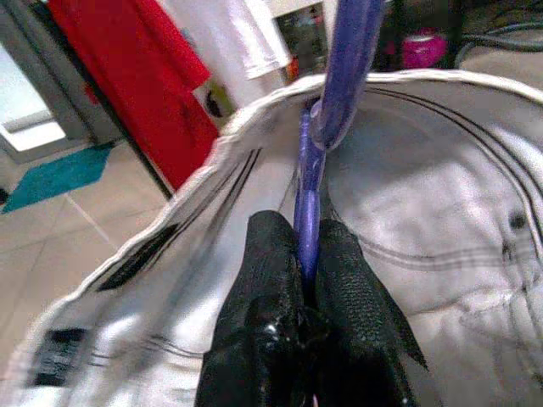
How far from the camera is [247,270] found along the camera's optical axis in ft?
0.225

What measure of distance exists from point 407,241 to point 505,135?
0.054 meters

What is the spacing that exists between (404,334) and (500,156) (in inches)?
2.92

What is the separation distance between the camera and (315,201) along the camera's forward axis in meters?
0.081

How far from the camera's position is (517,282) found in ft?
0.398

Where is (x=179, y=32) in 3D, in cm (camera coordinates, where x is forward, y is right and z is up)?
(57.4, -15.5, 28.0)

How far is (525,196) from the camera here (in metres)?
0.107

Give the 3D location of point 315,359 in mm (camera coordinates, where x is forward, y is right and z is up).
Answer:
(60, 8, -28)

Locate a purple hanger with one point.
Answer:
(339,75)

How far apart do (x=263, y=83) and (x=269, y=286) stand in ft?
2.176

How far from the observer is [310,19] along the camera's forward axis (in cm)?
108.9

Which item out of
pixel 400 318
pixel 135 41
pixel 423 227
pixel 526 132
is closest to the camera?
pixel 400 318

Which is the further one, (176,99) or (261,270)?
(176,99)

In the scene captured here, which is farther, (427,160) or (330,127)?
(427,160)

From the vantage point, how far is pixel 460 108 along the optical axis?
0.093 m

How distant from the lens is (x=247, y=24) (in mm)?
560

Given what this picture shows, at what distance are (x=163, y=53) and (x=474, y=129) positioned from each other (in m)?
0.574

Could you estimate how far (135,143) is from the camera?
81.4cm
